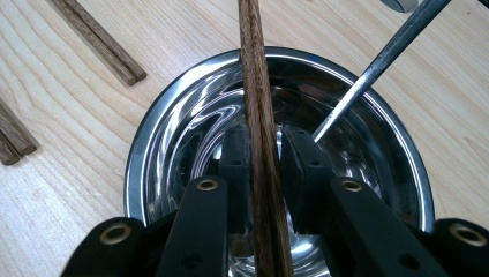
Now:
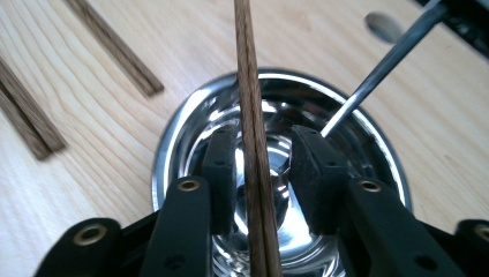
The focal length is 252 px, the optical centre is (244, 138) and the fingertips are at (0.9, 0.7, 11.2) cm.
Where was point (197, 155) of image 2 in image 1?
[184, 146]
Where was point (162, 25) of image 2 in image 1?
[141, 2]
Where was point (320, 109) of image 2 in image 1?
[324, 92]
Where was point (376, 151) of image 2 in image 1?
[389, 138]
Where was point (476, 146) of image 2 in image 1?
out of view
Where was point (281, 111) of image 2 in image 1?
[280, 96]
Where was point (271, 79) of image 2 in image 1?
[268, 59]
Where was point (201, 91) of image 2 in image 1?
[189, 76]
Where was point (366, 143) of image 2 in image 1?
[377, 130]
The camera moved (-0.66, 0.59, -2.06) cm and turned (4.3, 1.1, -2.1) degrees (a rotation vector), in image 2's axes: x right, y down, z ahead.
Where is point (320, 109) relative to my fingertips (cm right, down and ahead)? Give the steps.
Same point in image 1: (324, 92)
Lens distortion: small
With the camera's turn undone = (324, 92) rotated by (-4.3, -1.1, 2.1) degrees = (319, 114)
Parallax in y = 114 - 109 = 5 px, too small to triangulate
Estimated depth: about 16.4 cm
Right of the camera = (x - centre x) * depth / focal length = (320 - 244) * 16.4 / 252 = 4.9 cm
Down from the camera = (y - centre y) * depth / focal length = (109 - 138) * 16.4 / 252 = -1.9 cm
From the fingertips = (right, down, depth) - fingertips = (4.9, -1.9, 16.4) - (0.9, 0.7, 11.2) = (4.0, -2.6, 5.2) cm
Between the fingers? no
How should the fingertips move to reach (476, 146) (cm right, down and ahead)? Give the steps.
Same point in image 1: out of view, so can't triangulate
Estimated depth: about 24.1 cm
Right of the camera: about 22.5 cm
Down from the camera: about 0.7 cm
From the fingertips = (right, down, depth) - fingertips = (22.5, 0.7, 24.1) - (0.9, 0.7, 11.2) = (21.6, 0.0, 12.9) cm
Between the fingers? no
